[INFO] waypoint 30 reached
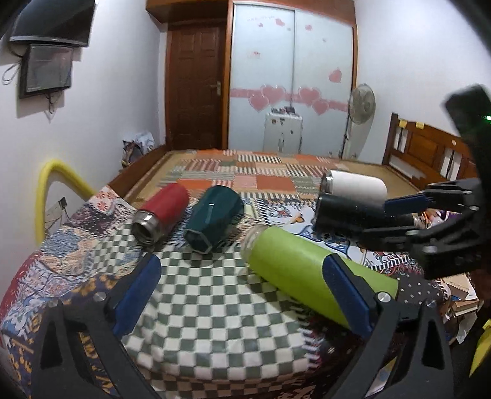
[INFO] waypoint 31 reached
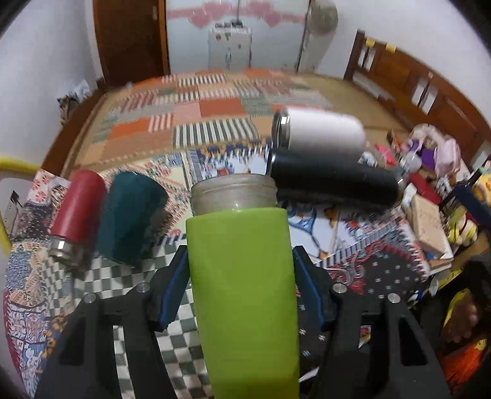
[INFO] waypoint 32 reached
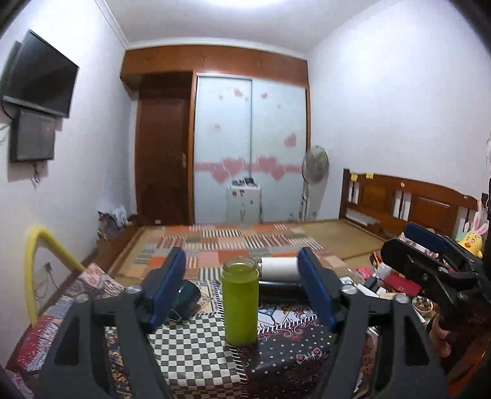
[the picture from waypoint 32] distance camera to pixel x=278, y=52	2.141 m
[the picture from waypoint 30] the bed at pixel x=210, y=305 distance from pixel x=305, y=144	2.306 m
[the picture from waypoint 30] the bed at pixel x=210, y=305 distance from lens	0.188 m
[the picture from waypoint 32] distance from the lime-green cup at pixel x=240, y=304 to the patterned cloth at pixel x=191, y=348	0.148 m
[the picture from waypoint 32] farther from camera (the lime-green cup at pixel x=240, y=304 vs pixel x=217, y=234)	Pixel x=217, y=234
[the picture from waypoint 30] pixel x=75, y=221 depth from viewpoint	0.406 m
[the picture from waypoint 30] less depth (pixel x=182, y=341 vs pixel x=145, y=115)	Pixel x=182, y=341
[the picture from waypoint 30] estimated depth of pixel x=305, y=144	2.219 m
